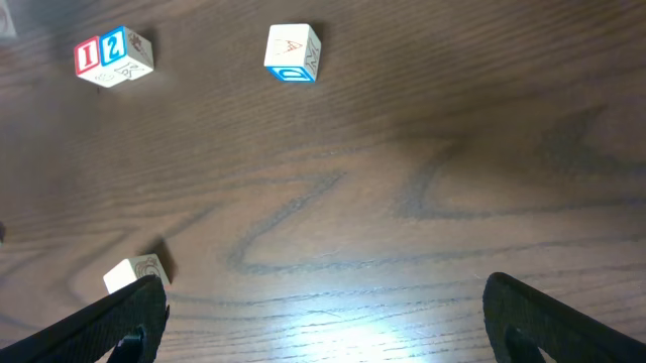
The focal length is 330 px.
What's the distance to the white block at (293, 54) from the camera position?
Answer:
About 22.3 cm.
Give your best guess for how wide the white block at (293, 54) is.
Answer:
About 3.8 cm.
